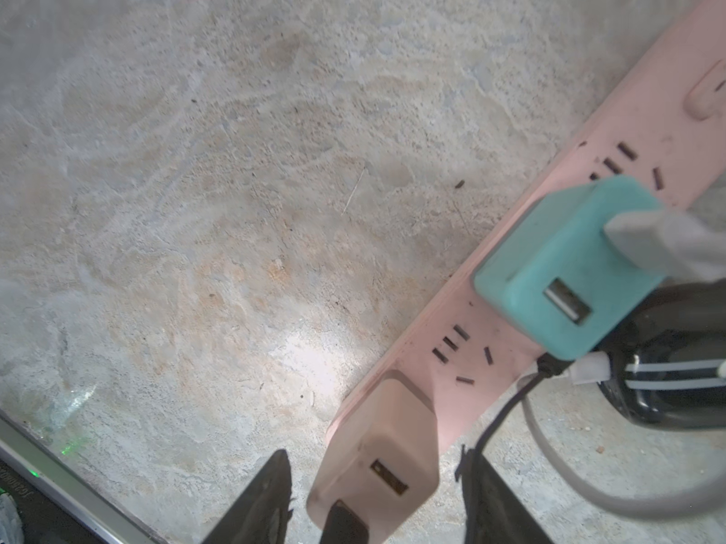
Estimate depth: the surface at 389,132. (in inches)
Close to 5.9 in.
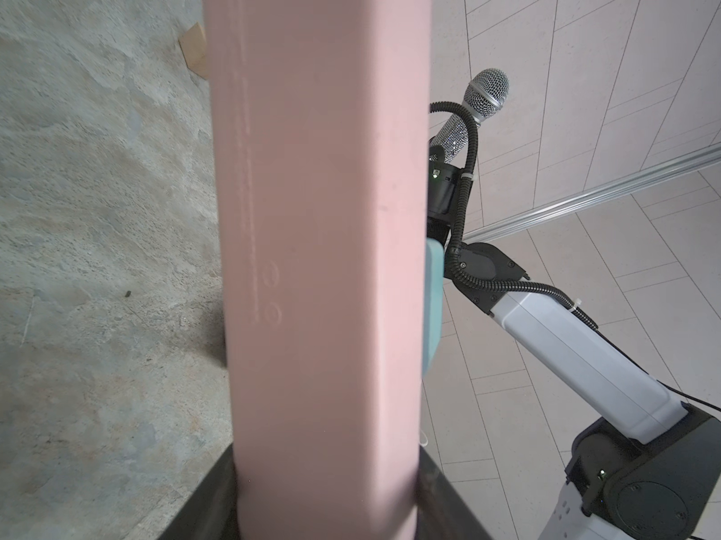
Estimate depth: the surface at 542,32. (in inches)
Close to 22.6 in.
